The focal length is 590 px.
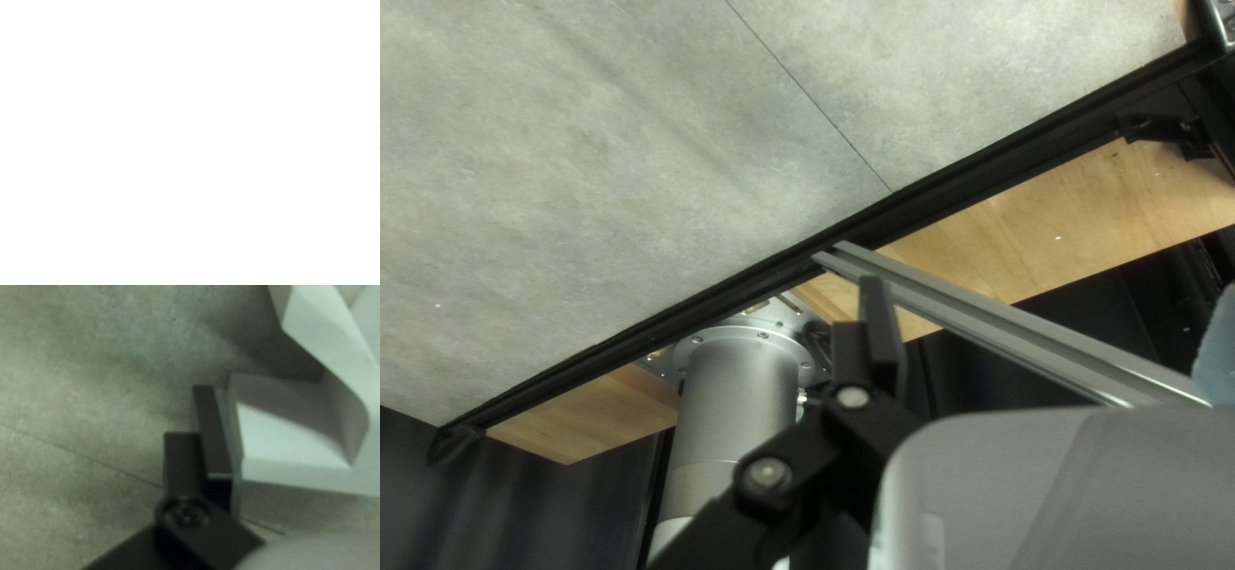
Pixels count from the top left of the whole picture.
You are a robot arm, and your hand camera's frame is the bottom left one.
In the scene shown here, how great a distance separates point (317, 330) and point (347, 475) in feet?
0.149

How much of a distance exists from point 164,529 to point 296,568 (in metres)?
0.032

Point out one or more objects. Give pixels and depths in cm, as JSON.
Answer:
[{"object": "white block", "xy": [378, 376], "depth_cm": 14.2}]

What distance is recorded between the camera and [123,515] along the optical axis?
8.94 inches

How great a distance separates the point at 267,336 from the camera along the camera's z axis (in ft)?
0.592

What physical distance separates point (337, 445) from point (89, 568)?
8.5 cm

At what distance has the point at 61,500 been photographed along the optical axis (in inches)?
8.74

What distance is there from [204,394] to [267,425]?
3.1 centimetres

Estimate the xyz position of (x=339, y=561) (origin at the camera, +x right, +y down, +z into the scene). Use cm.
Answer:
(1.9, 1.7, 8.1)

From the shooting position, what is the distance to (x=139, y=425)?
0.200 m

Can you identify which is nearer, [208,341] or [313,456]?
[313,456]

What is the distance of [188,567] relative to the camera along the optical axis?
0.337ft

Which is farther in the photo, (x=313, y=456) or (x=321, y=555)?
(x=313, y=456)

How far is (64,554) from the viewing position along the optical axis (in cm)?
24.1

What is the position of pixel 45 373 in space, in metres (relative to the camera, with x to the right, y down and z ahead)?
(-0.047, -0.017, 0.187)

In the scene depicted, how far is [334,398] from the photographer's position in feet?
0.574

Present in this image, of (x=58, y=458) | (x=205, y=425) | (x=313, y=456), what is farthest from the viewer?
(x=58, y=458)

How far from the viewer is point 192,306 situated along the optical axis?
17.4 centimetres
